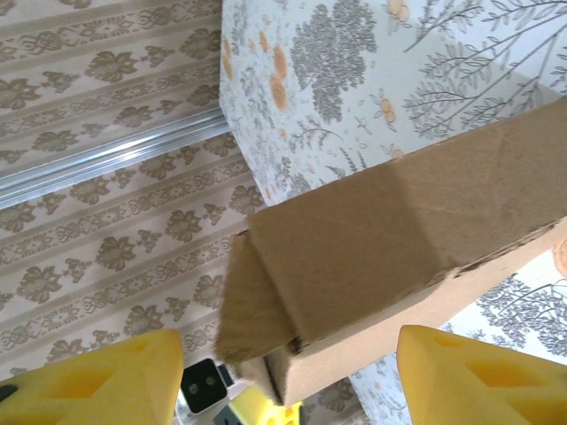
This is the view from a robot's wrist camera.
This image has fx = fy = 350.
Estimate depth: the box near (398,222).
0.098 m.

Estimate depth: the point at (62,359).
0.598 m.

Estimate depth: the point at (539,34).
0.136 m.

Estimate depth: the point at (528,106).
0.150 m.

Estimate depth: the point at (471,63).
0.167 m.

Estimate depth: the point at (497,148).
0.111 m.

